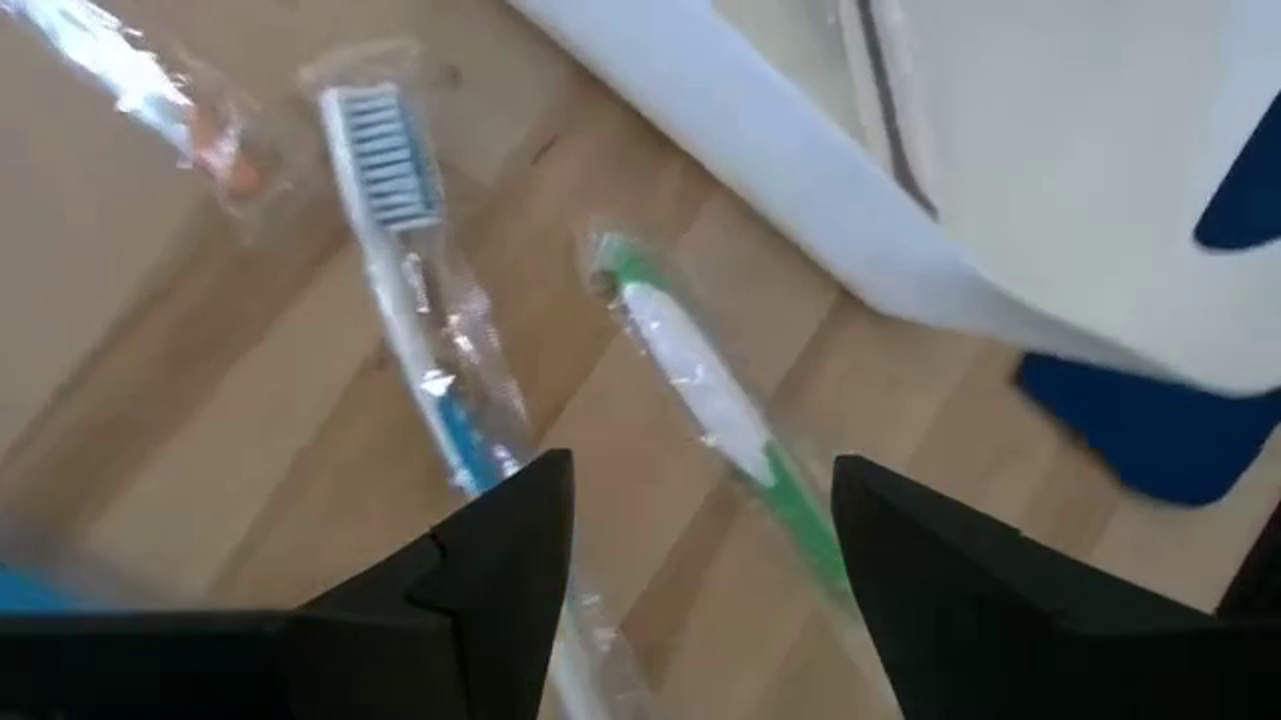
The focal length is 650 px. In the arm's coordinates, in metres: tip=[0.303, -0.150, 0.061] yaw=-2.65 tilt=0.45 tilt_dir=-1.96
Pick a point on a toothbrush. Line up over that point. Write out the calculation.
Toothbrush: at (665, 329)
Spot straight below the gripper: (615, 430)
Offset right in the image ≈ 0.012 m
Offset up in the image ≈ 0.024 m
Image right, in the arm's axes = (cos(yaw), sin(yaw)) = (cos(-2.65), sin(-2.65)) = (-0.882, -0.472)
Image up, in the arm's axes = (-sin(yaw), cos(yaw)) = (0.472, -0.882)
Move = offset right × image right + offset up × image up = 0.012 × (-0.882, -0.472) + 0.024 × (0.472, -0.882) = (0.001, -0.027) m
Goal = tip + move = (0.303, -0.150) + (0.001, -0.027) = (0.304, -0.177) m
Length of the move = √(0.001² + (-0.027)²) = 0.027 m
Lined up before moving (within 0.02 m)? 0.027 ≥ 0.02, so no
